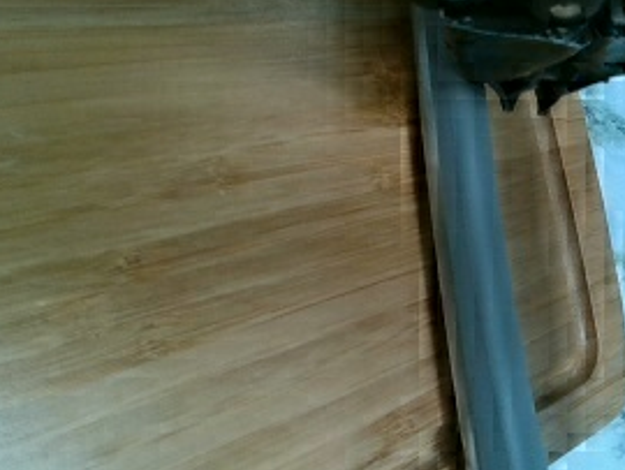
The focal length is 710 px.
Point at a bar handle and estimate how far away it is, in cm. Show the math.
Pixel: (478, 299)
Edges: (439, 263), (507, 253)
Size in the image = sqrt((507 - 439)^2 + (263 - 253)^2) = 69 px
True size: about 1.7 cm
Distance from the camera = focal length * true size / size in the image = 710 * 1.7 / 69 = 17.5 cm
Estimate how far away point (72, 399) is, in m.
0.13
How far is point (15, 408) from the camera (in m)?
0.12
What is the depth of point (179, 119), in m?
0.15
